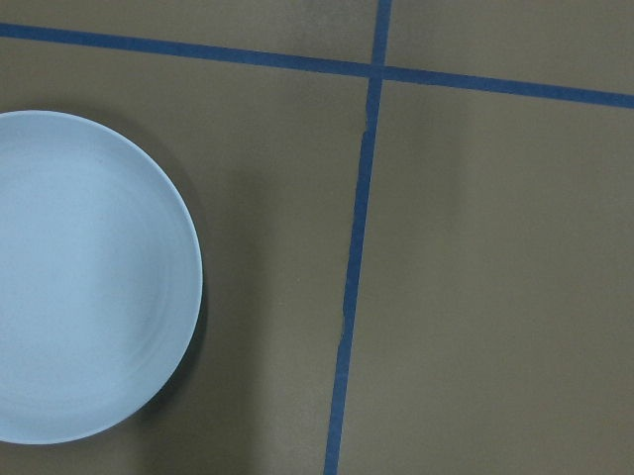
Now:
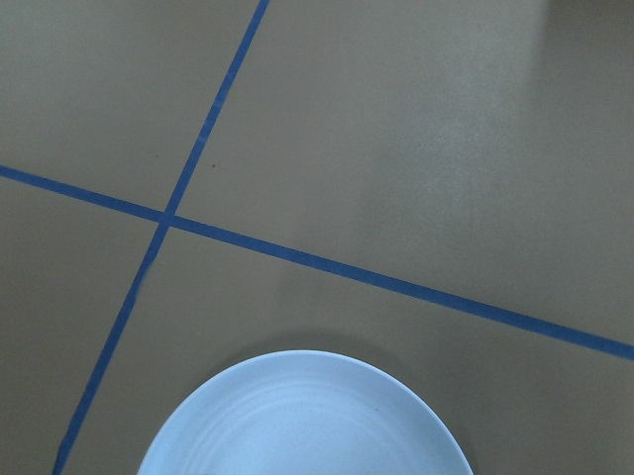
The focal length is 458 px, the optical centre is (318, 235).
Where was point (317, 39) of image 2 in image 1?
out of view
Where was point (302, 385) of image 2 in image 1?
[25, 152]
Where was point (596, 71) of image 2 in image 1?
out of view
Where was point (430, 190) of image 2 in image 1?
out of view
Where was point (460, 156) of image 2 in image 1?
out of view
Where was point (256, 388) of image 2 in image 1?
out of view
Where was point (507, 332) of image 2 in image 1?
[220, 71]
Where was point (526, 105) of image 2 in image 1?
out of view
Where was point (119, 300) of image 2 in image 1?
out of view
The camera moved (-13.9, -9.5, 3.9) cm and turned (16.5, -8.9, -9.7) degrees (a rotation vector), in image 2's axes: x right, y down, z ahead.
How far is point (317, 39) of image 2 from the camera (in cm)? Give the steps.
In image 1: out of view, so can't triangulate
Depth ≈ 41.9 cm
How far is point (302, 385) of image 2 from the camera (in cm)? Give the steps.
In image 1: (25, 152)
Lens distortion: small
Corrected for the turn = (25, 152) rotated by (-16.5, 8.9, 9.7) degrees = (127, 248)
Parallax in x = 127 - 302 = -175 px
Pixels from centre = 127 - 318 = -191 px
Depth = (focal length * move right - pixels from centre * move ahead) / parallax = (458 * (-13.9) - (-191) * 3.9) / (-175) = (-6366.2 - (-744.9)) / (-175) = -5621.3 / (-175) = 32.1 cm
